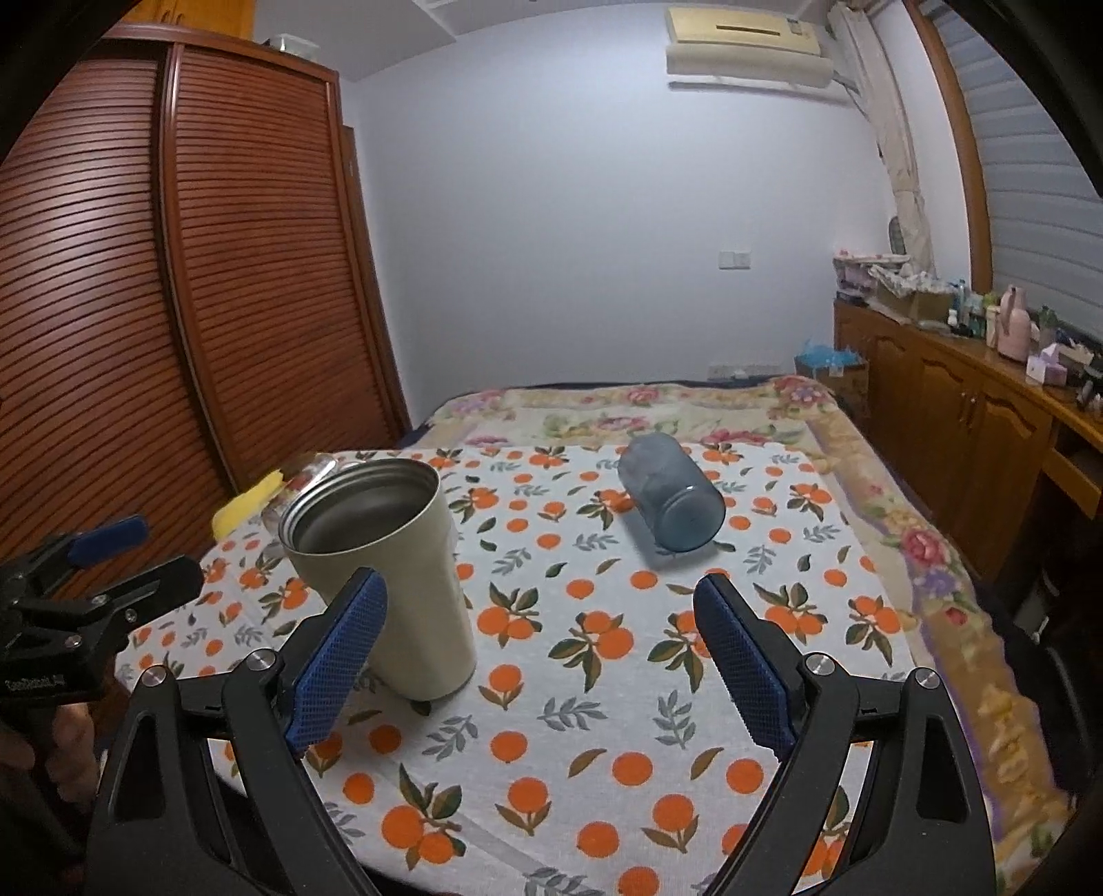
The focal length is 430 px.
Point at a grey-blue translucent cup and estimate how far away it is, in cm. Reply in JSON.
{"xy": [683, 511], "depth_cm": 30.2}
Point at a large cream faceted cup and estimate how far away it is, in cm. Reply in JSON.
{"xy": [380, 515], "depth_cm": 23.6}
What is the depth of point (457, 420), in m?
1.375
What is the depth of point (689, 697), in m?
0.208
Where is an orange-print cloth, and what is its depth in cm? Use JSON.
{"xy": [595, 754], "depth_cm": 18.6}
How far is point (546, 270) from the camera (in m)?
2.073
